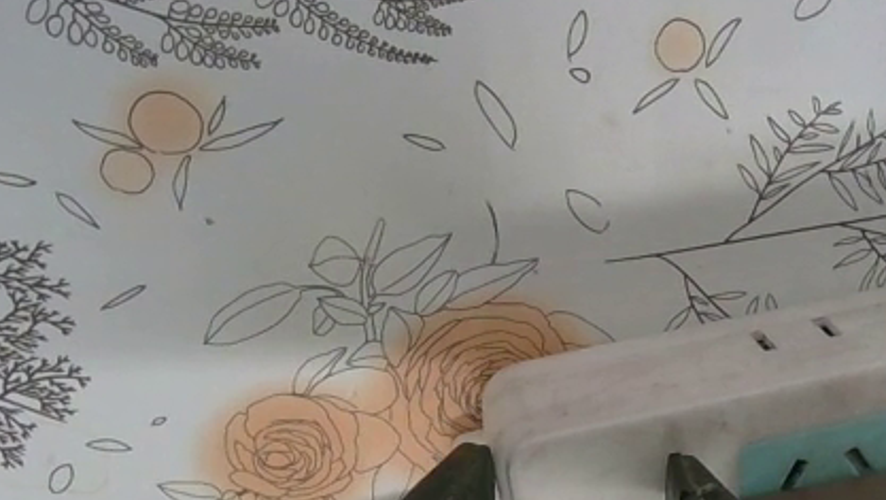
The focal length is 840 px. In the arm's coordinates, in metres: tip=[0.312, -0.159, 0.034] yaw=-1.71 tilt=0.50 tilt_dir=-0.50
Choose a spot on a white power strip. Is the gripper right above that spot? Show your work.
White power strip: at (585, 428)
Going straight down, the gripper lands at: (576, 466)
Error right in the picture ~ 0.001 m
Error up in the picture ~ 0.008 m
Picture right, in the arm's axes = (cos(yaw), sin(yaw)) = (cos(-1.71), sin(-1.71)) = (-0.139, -0.990)
Picture up, in the arm's axes = (-sin(yaw), cos(yaw)) = (0.990, -0.139)
Move = error right * picture right + error up * picture up = 0.001 * (-0.139, -0.990) + 0.008 * (0.990, -0.139) = (0.008, -0.002) m
New position = tip + move = (0.312, -0.159) + (0.008, -0.002) = (0.320, -0.161) m
Length of the move = sqrt(0.008**2 + (-0.002)**2) = 0.008 m
Lined up (within 0.02 m)? 0.008 < 0.02, so yes
